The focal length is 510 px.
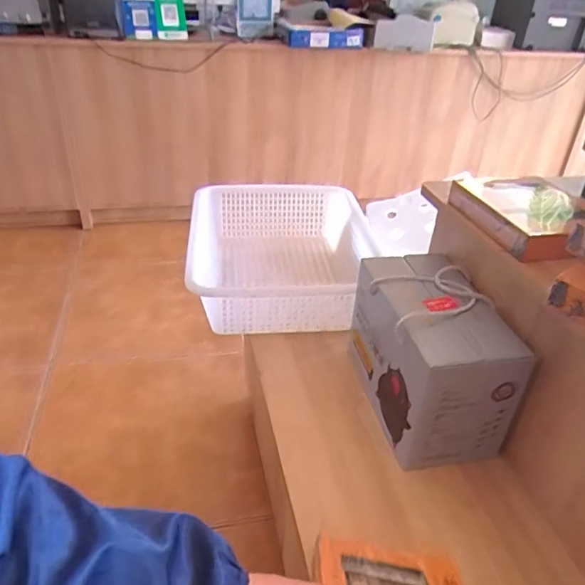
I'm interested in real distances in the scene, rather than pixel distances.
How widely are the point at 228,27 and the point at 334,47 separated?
0.404 meters

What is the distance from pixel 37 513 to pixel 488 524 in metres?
0.544

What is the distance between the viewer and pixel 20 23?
1.785 m

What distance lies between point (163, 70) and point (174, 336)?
0.993 meters

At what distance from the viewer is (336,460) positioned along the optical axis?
2.463ft

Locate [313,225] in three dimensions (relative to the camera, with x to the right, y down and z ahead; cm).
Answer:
(5.3, -17.0, 128.6)

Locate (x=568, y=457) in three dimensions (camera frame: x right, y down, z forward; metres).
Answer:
(0.342, 0.205, 0.631)

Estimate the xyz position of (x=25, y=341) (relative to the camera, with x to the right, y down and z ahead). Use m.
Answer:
(-0.852, 0.158, 1.621)

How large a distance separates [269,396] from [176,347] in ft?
2.391

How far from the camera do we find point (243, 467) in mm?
1222

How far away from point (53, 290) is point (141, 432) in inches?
23.79

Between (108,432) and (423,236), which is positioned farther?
(108,432)

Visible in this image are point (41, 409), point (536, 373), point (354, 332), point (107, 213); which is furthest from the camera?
point (107, 213)

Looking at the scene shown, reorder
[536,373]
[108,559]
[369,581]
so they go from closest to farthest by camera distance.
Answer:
[108,559] < [369,581] < [536,373]

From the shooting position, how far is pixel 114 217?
2071mm

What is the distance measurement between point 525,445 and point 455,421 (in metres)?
0.121

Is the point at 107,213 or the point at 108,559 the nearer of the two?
the point at 108,559

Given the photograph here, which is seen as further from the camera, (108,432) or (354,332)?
(108,432)

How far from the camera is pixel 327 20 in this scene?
180.1 centimetres

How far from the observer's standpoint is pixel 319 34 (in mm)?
1786

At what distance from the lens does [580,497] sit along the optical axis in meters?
0.616

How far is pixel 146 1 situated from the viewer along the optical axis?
1.848 meters

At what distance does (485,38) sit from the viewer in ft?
6.978
